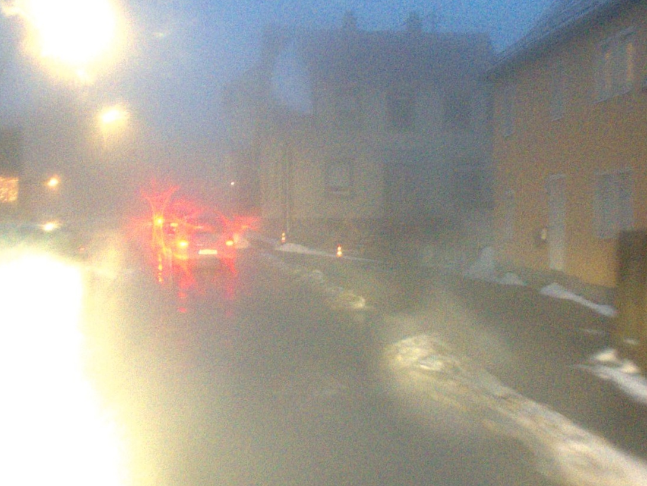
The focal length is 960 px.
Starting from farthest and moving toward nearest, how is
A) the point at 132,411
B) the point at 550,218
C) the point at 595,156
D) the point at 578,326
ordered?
the point at 550,218 > the point at 595,156 > the point at 578,326 > the point at 132,411

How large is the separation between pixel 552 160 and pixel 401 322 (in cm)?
1035

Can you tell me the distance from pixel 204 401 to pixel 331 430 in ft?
5.07

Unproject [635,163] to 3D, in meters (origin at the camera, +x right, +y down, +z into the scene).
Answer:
(6.14, -1.48, 18.86)

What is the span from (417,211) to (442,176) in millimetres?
2430

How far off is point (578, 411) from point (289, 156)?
31.7 metres

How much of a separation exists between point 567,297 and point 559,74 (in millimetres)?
5751

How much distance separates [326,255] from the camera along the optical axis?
122ft

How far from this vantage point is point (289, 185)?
3948 centimetres

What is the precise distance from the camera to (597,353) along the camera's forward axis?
1259 cm

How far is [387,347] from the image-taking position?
38.0 feet

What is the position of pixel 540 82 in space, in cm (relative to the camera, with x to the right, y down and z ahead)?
(569, -401, 2513)

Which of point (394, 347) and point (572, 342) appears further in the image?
point (572, 342)

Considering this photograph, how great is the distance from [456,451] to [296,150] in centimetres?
3303

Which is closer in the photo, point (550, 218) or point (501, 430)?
point (501, 430)

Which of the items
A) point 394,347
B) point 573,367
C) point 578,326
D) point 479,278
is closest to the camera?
point 573,367

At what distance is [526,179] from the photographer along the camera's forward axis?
26601mm

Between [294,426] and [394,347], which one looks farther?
[394,347]

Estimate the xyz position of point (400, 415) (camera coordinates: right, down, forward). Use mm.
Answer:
(646, 1368, 8010)

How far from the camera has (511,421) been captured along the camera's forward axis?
7892 millimetres

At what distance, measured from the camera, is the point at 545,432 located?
738 centimetres

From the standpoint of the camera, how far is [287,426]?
7538 millimetres

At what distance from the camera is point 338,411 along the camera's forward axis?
27.1 ft
